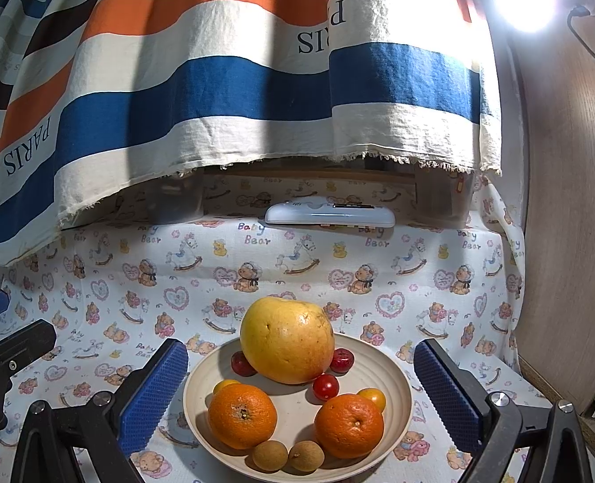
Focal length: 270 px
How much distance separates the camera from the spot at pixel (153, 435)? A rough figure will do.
0.16 m
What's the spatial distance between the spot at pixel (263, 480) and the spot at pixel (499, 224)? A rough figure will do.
0.39 m
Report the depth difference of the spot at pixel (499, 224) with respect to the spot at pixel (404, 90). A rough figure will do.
0.10 m
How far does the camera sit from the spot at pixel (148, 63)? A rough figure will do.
0.23 m
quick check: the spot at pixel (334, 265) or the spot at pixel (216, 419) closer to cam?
the spot at pixel (216, 419)
